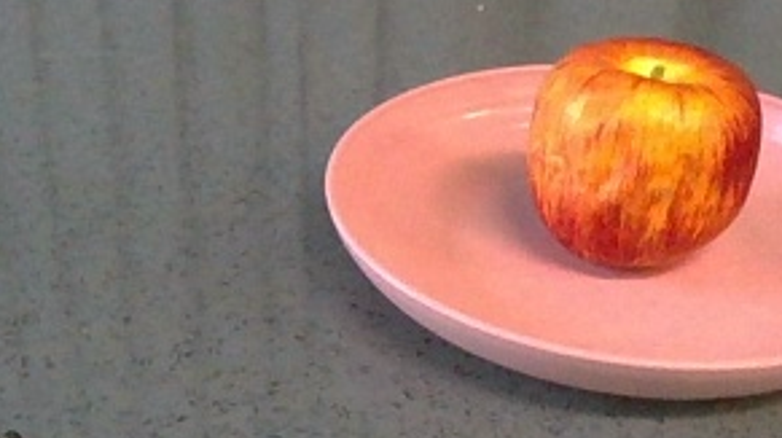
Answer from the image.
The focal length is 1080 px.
Question: Quick check: width of the apple?
A: 36 mm
B: 67 mm
Answer: B: 67 mm

